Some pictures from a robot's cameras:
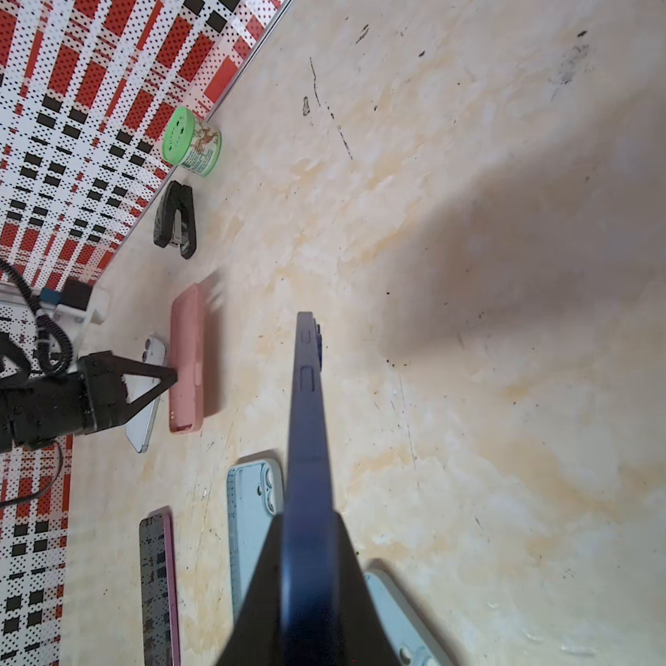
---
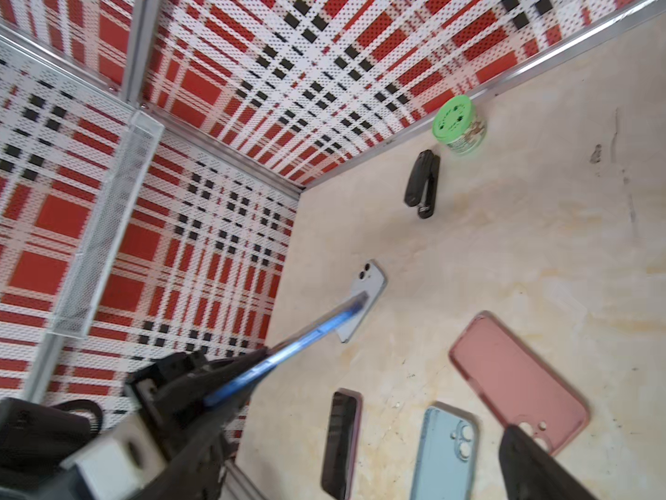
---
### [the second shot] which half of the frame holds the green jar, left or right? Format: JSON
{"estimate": "right"}

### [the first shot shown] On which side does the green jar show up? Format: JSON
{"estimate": "left"}

